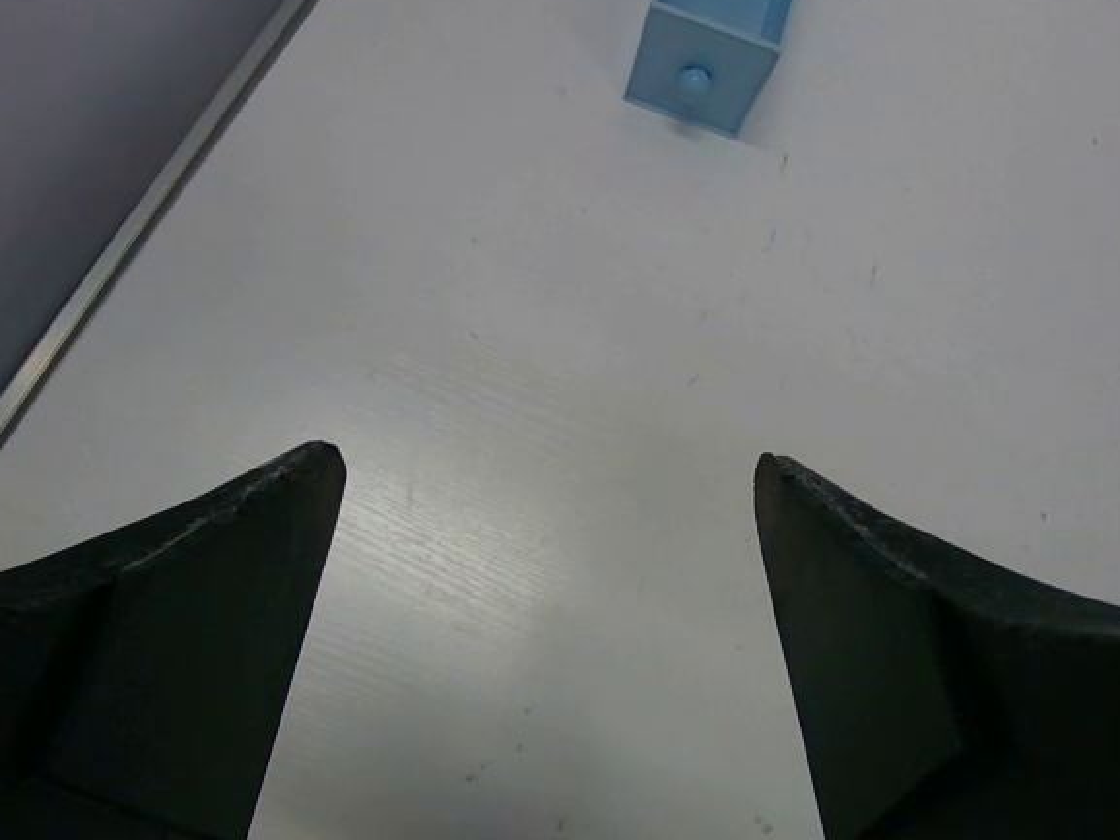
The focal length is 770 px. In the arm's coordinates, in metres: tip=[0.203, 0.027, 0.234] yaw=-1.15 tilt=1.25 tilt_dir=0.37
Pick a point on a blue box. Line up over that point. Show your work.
Blue box: pixel (711, 45)
Going straight down, the gripper lands at: (485, 583)
Error right in the picture ≈ 0.102 m
Error up in the picture ≈ 0.273 m
Picture right, in the arm's axes = (cos(yaw), sin(yaw)) = (cos(-1.15), sin(-1.15)) = (0.408, -0.913)
Picture up, in the arm's axes = (-sin(yaw), cos(yaw)) = (0.913, 0.408)
Move = error right × picture right + error up × picture up = 0.102 × (0.408, -0.913) + 0.273 × (0.913, 0.408) = (0.291, 0.018) m
Goal = tip + move = (0.203, 0.027) + (0.291, 0.018) = (0.494, 0.045) m
Length of the move = √(0.291² + 0.018²) = 0.292 m
Lined up before the move (within 0.02 m)? 0.292 ≥ 0.02, so no
